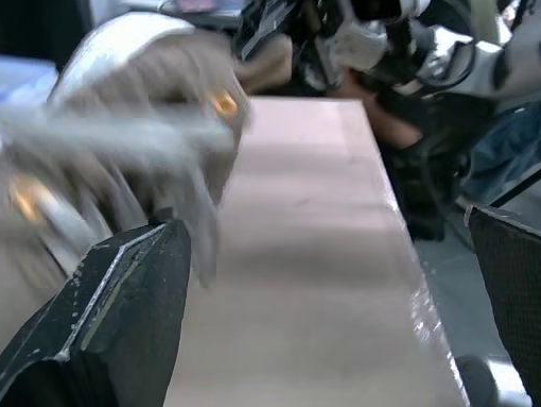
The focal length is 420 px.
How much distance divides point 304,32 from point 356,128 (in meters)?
0.38

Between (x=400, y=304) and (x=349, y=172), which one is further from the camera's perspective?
(x=349, y=172)

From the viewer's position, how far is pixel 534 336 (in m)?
0.07

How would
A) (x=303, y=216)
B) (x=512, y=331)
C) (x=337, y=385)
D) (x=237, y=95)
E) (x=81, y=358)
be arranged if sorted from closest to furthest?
(x=81, y=358)
(x=512, y=331)
(x=237, y=95)
(x=337, y=385)
(x=303, y=216)

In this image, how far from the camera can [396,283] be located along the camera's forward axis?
0.38 metres

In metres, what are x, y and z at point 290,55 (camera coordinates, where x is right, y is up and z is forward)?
(0.011, 0.082, 0.229)

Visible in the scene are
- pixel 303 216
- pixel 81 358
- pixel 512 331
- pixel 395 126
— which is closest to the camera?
pixel 81 358

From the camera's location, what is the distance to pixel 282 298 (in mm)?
367

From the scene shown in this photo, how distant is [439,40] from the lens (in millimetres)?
364

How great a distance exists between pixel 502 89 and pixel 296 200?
0.24 metres

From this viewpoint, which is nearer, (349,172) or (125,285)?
(125,285)

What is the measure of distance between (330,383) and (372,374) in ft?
0.11

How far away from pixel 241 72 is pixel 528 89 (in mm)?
286

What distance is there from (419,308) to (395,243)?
85 mm

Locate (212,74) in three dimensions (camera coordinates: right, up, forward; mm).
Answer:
(-27, 62, 200)

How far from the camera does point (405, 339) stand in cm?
33.4

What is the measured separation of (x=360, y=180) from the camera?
52.2cm

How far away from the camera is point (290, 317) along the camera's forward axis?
351 millimetres

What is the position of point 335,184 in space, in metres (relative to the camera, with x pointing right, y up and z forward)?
(0.082, 0.025, 0.515)

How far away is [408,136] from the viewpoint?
2.772ft

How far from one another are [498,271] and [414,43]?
0.30 meters

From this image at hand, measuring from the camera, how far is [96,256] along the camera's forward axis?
73 mm

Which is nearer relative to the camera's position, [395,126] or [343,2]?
[343,2]
